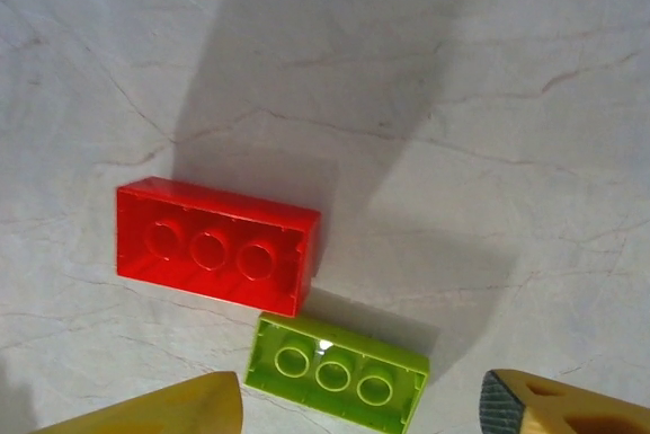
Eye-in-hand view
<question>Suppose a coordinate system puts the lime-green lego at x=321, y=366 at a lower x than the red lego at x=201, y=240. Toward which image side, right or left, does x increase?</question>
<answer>left</answer>
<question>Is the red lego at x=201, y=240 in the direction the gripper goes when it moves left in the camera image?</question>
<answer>yes</answer>
